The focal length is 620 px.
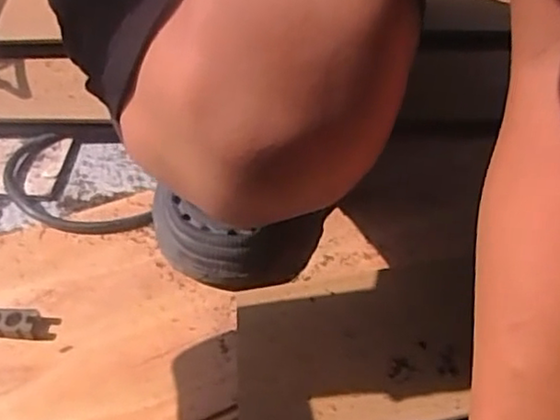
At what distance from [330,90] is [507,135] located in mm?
81

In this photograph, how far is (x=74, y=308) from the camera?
0.59m

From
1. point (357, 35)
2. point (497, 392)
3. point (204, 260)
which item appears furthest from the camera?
point (204, 260)

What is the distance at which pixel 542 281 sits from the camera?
0.23m

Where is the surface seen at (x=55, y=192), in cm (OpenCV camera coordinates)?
(-23.6, -1.9, 67.8)

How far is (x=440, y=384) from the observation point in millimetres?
510

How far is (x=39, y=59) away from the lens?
749mm

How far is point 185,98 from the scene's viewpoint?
232mm

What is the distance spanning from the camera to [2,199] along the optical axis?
0.67 metres

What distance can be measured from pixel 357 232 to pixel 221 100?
42.5cm

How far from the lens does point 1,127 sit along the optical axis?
0.72 m

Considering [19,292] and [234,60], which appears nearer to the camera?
[234,60]

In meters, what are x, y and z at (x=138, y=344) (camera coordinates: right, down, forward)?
(-0.126, 0.120, 0.569)

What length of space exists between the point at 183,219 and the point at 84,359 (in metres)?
0.15

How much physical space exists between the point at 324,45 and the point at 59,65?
599 mm

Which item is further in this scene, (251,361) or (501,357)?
(251,361)

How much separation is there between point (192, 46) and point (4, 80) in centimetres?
59.0

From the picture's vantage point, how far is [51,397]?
532mm

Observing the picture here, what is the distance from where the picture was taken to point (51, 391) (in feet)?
1.76

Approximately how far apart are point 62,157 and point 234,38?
531 mm

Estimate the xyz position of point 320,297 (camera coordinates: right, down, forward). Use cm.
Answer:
(3.7, 7.9, 56.2)

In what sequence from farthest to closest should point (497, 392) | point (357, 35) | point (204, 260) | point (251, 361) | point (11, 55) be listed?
point (11, 55) > point (204, 260) > point (251, 361) > point (497, 392) > point (357, 35)

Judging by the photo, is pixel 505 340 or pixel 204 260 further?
pixel 204 260
